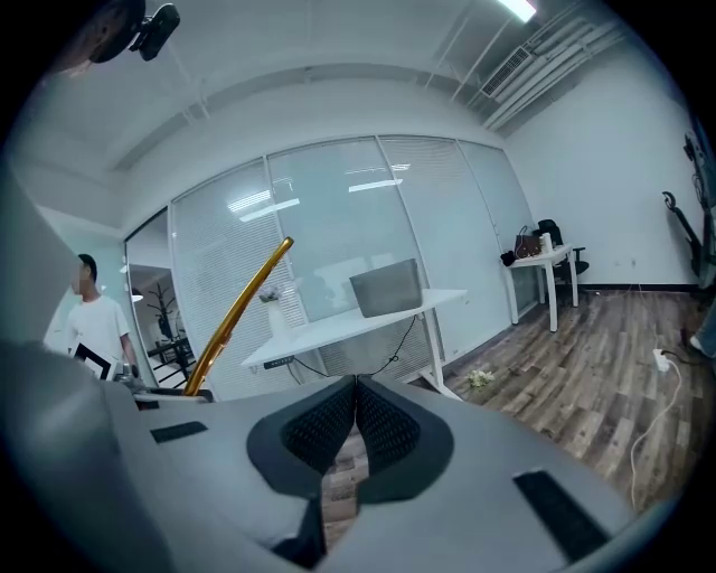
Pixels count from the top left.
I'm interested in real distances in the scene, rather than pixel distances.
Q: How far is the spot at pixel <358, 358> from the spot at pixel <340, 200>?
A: Straight line: 4.4 ft.
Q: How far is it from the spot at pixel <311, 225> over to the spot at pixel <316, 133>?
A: It comes to 3.3 ft.
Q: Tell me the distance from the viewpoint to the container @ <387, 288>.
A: Roughly 2.7 ft.
